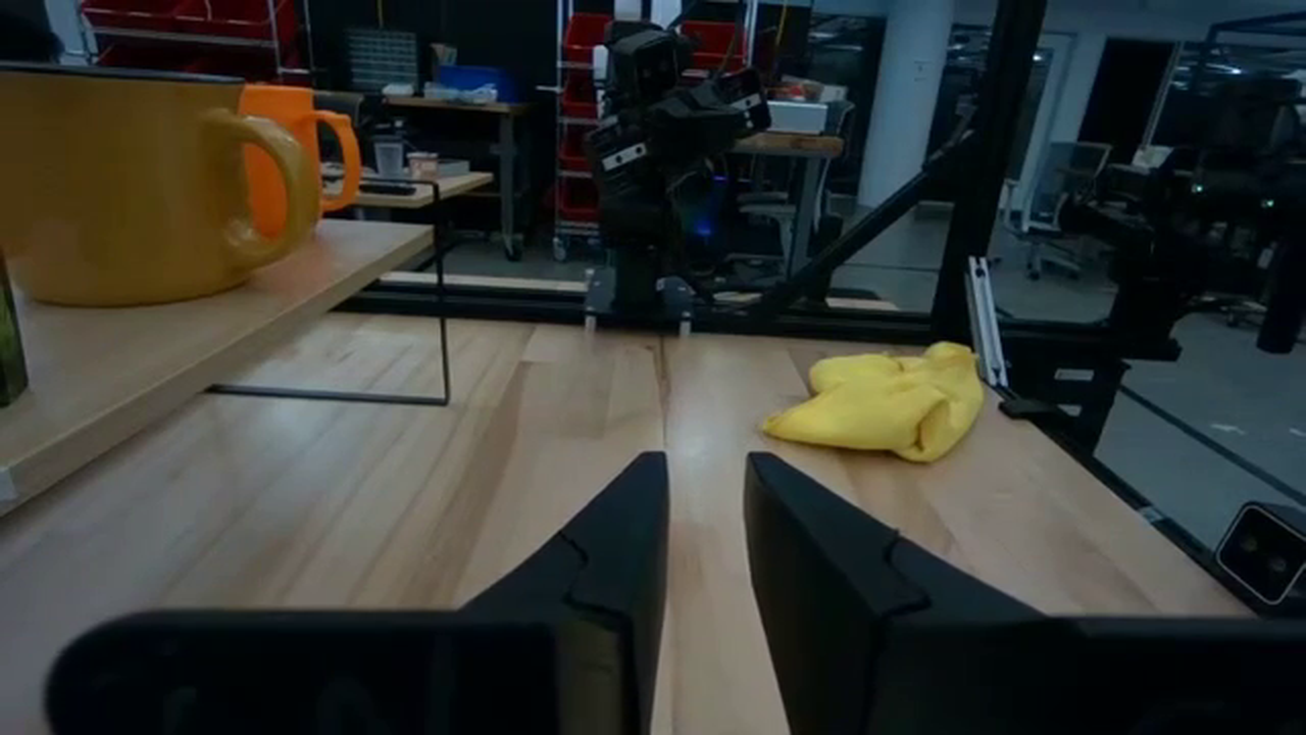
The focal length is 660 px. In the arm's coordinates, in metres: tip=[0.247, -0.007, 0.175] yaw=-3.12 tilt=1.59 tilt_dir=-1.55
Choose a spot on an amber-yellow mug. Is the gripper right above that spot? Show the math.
Amber-yellow mug: pixel (129, 233)
Spot straight below the gripper: below the picture
Error right in the picture ≈ -0.237 m
Error up in the picture ≈ 0.184 m
Picture right, in the arm's axes = (cos(yaw), sin(yaw)) = (cos(-3.12), sin(-3.12)) = (-1.000, -0.022)
Picture up, in the arm's axes = (-sin(yaw), cos(yaw)) = (0.022, -1.000)
Move = error right × picture right + error up × picture up = -0.237 × (-1.000, -0.022) + 0.184 × (0.022, -1.000) = (0.241, -0.179) m
New position = tip + move = (0.247, -0.007) + (0.241, -0.179) = (0.488, -0.186) m
Length of the move = √(0.241² + (-0.179)²) = 0.300 m
Lined up (within 0.02 m)? 0.300 ≥ 0.02, so no
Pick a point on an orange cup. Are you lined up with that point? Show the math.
Orange cup: pixel (278, 103)
Spot straight below the gripper: below the picture
Error right in the picture ≈ -0.257 m
Error up in the picture ≈ 0.349 m
Picture right, in the arm's axes = (cos(yaw), sin(yaw)) = (cos(-3.12), sin(-3.12)) = (-1.000, -0.022)
Picture up, in the arm's axes = (-sin(yaw), cos(yaw)) = (0.022, -1.000)
Move = error right × picture right + error up × picture up = -0.257 × (-1.000, -0.022) + 0.349 × (0.022, -1.000) = (0.265, -0.343) m
New position = tip + move = (0.247, -0.007) + (0.265, -0.343) = (0.512, -0.350) m
Length of the move = √(0.265² + (-0.343)²) = 0.433 m
Lined up (within 0.02 m)? 0.433 ≥ 0.02, so no
